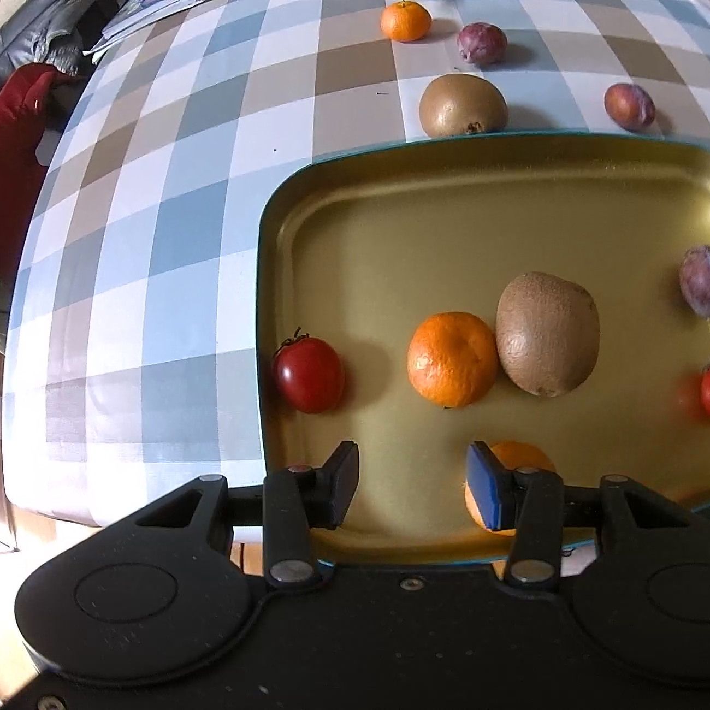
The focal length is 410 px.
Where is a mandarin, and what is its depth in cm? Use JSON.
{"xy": [404, 21], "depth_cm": 23.8}
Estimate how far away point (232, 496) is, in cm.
9.3
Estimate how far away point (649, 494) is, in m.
0.083
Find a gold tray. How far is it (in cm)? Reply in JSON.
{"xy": [520, 218], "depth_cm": 22.0}
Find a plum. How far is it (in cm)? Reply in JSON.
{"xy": [706, 281], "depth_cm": 17.9}
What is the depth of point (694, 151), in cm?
19.2
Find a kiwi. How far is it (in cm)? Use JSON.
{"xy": [548, 333], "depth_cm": 16.3}
